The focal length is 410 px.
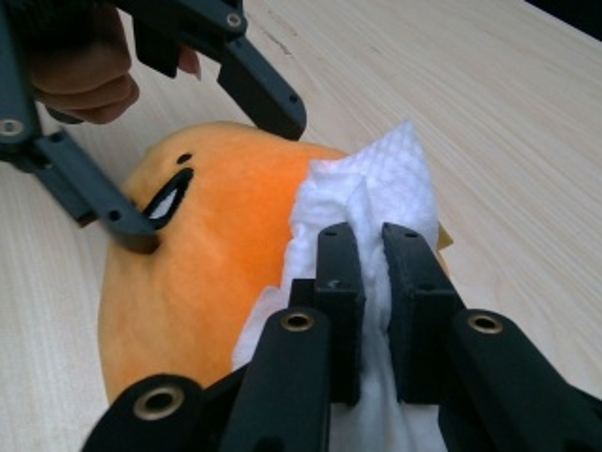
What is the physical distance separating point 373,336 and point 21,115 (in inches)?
4.05

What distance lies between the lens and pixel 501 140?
31.0cm

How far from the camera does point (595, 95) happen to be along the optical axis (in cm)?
36.1

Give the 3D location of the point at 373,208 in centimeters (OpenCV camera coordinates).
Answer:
(2.1, -0.5, 11.6)

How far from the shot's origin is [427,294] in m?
0.07

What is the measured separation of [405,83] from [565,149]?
0.14 m

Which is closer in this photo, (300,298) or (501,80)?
(300,298)

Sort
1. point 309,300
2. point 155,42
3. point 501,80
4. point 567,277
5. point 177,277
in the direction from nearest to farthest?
point 309,300, point 177,277, point 155,42, point 567,277, point 501,80

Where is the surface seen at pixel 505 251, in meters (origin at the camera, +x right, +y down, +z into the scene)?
(0.125, 0.016, 0.242)

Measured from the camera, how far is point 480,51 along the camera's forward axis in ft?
1.31

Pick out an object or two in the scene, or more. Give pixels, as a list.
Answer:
- white wipe [369,185]

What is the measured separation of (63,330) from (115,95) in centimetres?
11.3

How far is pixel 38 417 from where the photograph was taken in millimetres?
176

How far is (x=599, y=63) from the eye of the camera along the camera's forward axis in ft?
1.32

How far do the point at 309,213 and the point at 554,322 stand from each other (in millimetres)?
179

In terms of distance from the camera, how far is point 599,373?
0.20 meters

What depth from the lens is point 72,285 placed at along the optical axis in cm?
21.5

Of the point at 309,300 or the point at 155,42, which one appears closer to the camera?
the point at 309,300
